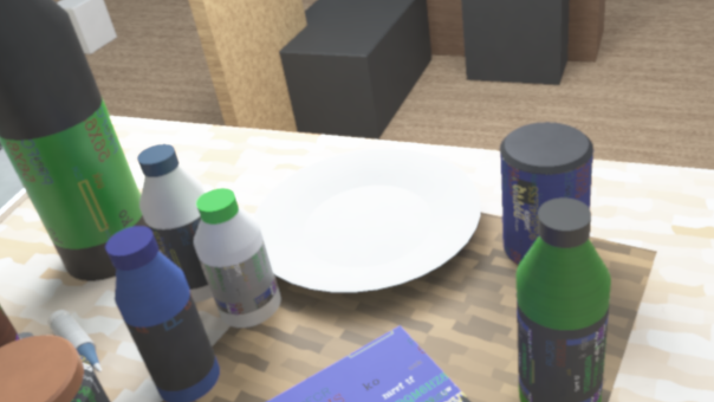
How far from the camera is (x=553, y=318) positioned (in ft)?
1.312

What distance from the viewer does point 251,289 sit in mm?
562

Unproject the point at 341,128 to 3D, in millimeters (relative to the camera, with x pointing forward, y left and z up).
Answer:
(2097, 47, 222)

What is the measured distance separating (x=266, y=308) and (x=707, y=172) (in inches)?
17.38

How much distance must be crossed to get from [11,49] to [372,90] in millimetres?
1493

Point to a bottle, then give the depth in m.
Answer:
[162, 317], 0.480 m

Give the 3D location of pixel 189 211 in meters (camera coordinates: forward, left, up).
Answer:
(0.569, 0.135, -0.008)

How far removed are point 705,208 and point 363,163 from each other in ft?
1.106

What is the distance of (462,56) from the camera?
2.449 m

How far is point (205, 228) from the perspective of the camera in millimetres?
540

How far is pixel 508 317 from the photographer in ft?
1.789

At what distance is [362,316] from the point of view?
57.2 centimetres

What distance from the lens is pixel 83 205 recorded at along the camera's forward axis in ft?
2.019

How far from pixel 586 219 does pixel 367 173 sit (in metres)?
0.365

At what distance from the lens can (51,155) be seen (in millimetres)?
583
